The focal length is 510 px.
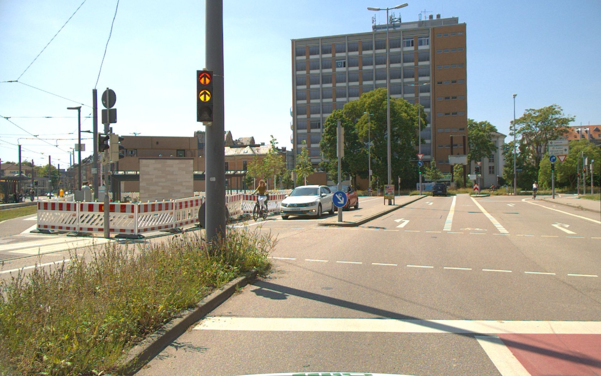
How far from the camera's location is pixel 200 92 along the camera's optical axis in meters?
8.26

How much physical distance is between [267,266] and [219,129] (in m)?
2.34

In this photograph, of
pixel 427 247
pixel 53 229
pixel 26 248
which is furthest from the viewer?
pixel 53 229

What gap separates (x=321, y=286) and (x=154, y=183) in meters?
19.9

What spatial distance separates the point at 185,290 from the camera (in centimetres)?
585

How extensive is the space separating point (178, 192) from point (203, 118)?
18789 mm

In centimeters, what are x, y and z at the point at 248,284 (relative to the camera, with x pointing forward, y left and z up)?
(764, 87, -144)

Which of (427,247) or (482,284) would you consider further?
(427,247)

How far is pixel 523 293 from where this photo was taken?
23.8 ft

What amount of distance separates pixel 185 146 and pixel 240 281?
190 ft

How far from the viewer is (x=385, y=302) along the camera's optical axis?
22.1 feet

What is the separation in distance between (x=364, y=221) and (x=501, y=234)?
517 cm

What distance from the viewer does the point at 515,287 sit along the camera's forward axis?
25.4 ft

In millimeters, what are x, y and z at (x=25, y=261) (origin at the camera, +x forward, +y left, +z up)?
(11405, 6314, -1653)

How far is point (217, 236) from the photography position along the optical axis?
8449mm

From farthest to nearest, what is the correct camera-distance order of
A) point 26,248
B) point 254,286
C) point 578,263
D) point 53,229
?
point 53,229 → point 26,248 → point 578,263 → point 254,286

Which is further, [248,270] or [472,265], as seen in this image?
[472,265]

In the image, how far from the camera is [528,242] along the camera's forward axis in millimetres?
13763

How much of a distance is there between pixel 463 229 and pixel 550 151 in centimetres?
3478

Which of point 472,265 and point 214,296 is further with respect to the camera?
point 472,265

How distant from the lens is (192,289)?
19.5ft

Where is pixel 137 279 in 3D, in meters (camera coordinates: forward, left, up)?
(5.15, 1.71, -0.92)

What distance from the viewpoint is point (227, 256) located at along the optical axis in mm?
8250
